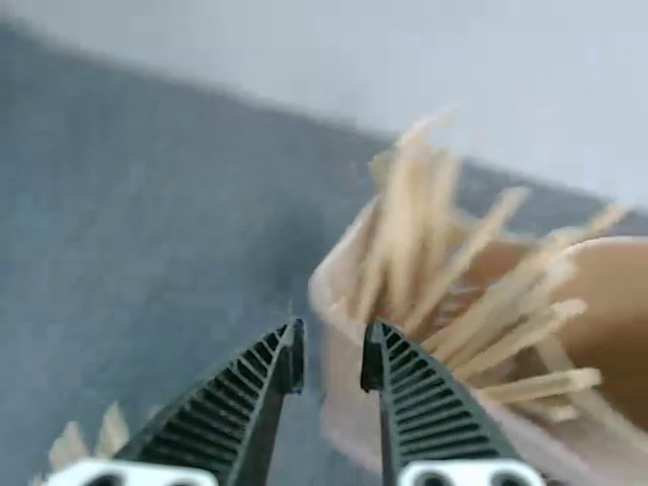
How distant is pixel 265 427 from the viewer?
9.8cm

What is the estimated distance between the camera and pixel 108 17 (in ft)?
1.682

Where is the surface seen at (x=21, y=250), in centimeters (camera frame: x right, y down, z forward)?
(-24.9, 0.5, 36.3)

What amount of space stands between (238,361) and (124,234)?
0.312 metres

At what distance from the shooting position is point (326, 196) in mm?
418

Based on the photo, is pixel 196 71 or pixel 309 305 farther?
pixel 196 71

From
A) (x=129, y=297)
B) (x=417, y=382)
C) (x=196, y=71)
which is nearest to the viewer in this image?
(x=417, y=382)

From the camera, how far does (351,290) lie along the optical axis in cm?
19.9

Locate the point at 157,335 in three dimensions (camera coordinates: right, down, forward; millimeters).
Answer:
(-125, 64, 321)

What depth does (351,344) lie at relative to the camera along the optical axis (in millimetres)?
171

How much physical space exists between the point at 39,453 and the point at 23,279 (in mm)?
137

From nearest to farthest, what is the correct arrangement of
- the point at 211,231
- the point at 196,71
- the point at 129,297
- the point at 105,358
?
the point at 105,358
the point at 129,297
the point at 211,231
the point at 196,71

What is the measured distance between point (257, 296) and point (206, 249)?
64mm

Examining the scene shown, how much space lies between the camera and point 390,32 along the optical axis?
15.67 inches

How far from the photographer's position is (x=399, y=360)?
109 millimetres

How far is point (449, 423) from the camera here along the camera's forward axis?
9.0cm

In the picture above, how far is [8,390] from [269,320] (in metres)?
0.171

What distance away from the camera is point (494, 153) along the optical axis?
17.44 inches

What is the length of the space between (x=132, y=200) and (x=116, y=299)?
10.3 centimetres

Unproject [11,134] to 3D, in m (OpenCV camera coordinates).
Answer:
(-0.324, -0.110, 0.456)

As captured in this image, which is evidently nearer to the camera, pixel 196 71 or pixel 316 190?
pixel 316 190

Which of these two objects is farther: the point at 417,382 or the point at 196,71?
the point at 196,71

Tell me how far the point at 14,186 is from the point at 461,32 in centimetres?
40.8
